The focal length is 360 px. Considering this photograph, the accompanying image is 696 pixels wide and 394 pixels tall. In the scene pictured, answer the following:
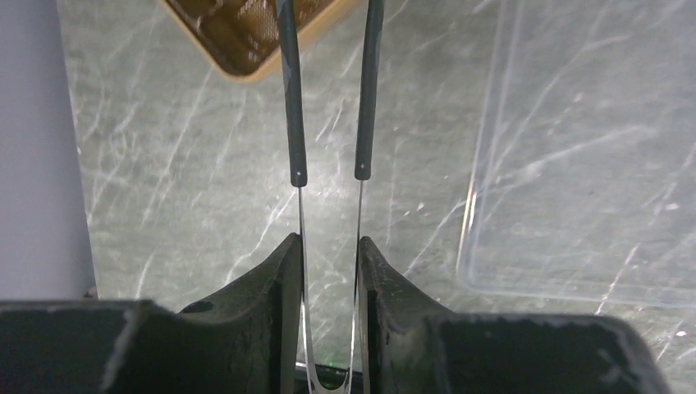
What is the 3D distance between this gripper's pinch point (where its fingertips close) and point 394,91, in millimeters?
165

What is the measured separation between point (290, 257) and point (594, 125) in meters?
0.272

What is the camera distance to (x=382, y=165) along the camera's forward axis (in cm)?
29.7

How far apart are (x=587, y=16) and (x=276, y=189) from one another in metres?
0.268

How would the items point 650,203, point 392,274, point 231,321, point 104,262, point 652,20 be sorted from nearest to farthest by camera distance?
1. point 231,321
2. point 392,274
3. point 652,20
4. point 650,203
5. point 104,262

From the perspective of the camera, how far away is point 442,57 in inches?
10.27

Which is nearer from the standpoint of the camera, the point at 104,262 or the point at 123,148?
the point at 123,148

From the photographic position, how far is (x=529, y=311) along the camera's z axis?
34.2 cm

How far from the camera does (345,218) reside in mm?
320

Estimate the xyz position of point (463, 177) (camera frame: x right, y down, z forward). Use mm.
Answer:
(97, -18, 295)

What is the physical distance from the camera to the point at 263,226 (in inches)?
13.03

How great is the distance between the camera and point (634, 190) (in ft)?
0.941

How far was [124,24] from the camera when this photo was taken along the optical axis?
271 mm

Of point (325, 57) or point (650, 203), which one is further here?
point (650, 203)

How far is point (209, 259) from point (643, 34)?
1.311 feet

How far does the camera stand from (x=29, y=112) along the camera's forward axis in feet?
0.930

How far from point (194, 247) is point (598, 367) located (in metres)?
0.361

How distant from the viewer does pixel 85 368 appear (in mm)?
31

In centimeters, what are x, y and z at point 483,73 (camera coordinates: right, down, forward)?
(10.2, -9.4, 26.3)

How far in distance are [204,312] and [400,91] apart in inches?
9.41

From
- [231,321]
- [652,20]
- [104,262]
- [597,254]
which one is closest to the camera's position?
[231,321]

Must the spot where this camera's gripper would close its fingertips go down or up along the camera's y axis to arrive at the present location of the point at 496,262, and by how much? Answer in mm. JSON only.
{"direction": "down", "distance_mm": 40}

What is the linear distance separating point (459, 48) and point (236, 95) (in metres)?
0.175

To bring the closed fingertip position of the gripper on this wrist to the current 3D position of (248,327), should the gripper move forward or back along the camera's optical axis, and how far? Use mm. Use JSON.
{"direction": "back", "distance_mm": 87}

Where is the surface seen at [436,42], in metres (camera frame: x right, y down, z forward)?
(0.065, -0.114, 0.257)

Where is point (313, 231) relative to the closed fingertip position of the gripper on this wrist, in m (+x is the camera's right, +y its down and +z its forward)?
(-0.025, 0.012, 0.179)
